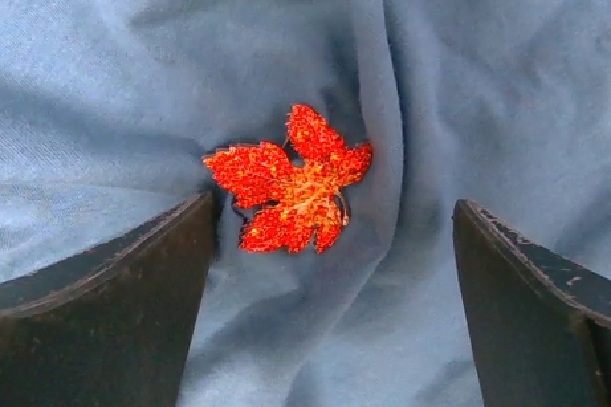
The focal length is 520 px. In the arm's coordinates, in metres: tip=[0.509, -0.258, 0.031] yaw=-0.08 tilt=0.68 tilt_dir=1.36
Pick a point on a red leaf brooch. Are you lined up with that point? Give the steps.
Red leaf brooch: pixel (289, 198)
Where the gripper would land if lowered vertically: (332, 203)
Error right in the picture ≈ -0.012 m
Error up in the picture ≈ 0.002 m
Picture right, in the arm's axes = (cos(yaw), sin(yaw)) = (cos(-0.08), sin(-0.08)) = (0.997, -0.080)
Picture up, in the arm's axes = (-sin(yaw), cos(yaw)) = (0.080, 0.997)
Move = error right × picture right + error up × picture up = -0.012 × (0.997, -0.080) + 0.002 × (0.080, 0.997) = (-0.012, 0.003) m
Target = tip + move = (0.509, -0.258) + (-0.012, 0.003) = (0.497, -0.255) m
Length of the move = √((-0.012)² + 0.003²) = 0.012 m
Lined up (within 0.02 m)? 0.012 < 0.02, so yes
